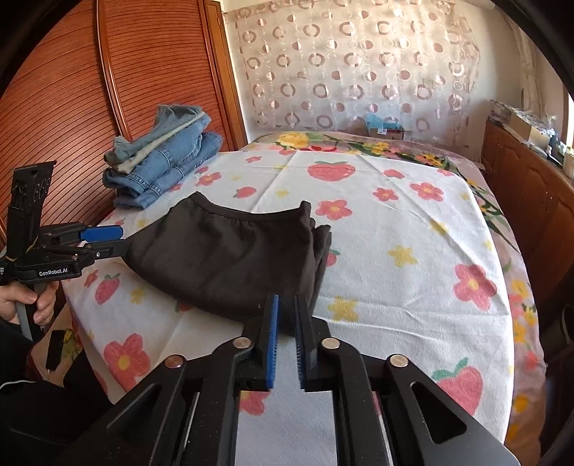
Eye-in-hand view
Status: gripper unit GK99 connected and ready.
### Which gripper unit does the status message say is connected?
Unit GK99

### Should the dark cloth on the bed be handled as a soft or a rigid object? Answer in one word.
Soft

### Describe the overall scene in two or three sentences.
A bed covered with a white sheet printed with flowers and strawberries stands in a room with a window and wooden furniture. A dark garment lies spread on the bed near a pile of folded denim. Black gripper jaws reach in from the bottom, and a hand holds another black gripper device at the left.

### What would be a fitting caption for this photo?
Handheld grippers get ready to work with a dark garment on a flowery bed.

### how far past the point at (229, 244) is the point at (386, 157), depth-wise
About 80.2 cm further away.

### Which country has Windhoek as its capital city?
Windhoek is the capital of Namibia.

